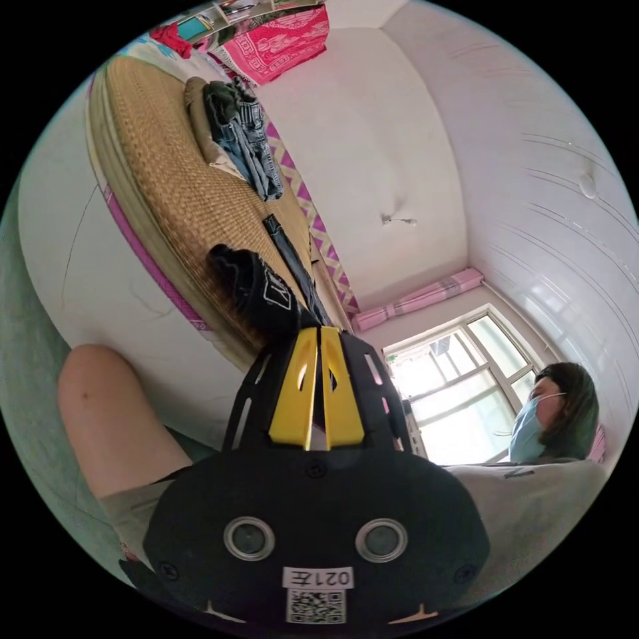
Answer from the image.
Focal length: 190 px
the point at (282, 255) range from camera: 0.54 metres
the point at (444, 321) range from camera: 2.31 metres
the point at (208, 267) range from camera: 0.20 metres
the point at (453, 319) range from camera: 2.26 metres
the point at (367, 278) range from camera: 2.68 metres
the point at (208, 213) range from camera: 0.23 metres
